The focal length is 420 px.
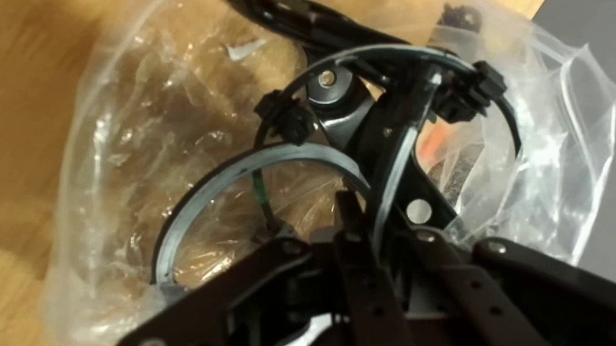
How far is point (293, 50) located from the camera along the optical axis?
185 mm

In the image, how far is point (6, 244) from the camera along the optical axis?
0.139m

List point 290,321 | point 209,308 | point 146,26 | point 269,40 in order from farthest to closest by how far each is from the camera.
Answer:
point 269,40 → point 146,26 → point 290,321 → point 209,308

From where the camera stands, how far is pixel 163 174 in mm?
170

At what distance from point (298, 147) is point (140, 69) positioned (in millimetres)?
65

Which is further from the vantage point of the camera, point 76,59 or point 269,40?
point 269,40

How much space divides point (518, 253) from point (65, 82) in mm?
145

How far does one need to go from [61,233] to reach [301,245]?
9.3cm

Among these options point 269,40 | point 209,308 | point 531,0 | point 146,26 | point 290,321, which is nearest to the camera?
point 209,308

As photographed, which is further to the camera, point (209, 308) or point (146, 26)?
point (146, 26)

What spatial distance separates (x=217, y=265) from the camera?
213 millimetres

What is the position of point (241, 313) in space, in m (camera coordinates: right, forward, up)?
(-0.015, 0.095, -0.032)

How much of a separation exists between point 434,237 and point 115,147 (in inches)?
4.49

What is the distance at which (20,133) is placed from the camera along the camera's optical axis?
0.129 m

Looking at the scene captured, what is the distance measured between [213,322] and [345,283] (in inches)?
1.20

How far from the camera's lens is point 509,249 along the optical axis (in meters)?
0.121

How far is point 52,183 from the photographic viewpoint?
0.465 ft

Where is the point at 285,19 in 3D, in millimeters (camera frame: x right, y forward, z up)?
(-8, 155, 56)

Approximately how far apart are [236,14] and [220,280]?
10.6cm

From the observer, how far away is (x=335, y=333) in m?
0.089

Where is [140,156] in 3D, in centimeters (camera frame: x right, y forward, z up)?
(-6.4, 16.0, 0.6)

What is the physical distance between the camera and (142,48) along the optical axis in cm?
14.4

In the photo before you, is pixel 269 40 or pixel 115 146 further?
pixel 269 40
